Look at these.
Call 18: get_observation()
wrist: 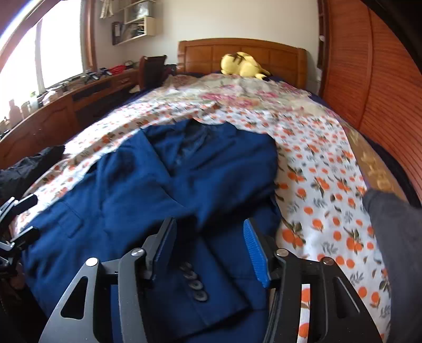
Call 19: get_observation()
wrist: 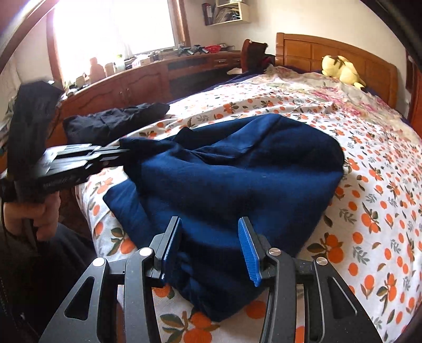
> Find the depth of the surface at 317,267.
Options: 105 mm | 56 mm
56 mm
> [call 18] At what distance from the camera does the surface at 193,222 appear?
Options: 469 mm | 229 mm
229 mm
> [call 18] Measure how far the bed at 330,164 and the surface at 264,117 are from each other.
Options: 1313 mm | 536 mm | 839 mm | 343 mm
343 mm
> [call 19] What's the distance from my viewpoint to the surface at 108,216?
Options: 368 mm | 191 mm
191 mm
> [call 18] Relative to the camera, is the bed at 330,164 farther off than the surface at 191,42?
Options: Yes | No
No
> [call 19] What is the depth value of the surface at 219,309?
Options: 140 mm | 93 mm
93 mm
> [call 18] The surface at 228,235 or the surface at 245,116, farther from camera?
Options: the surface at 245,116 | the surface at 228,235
the surface at 245,116
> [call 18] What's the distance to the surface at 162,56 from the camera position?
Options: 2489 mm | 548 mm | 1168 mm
1168 mm
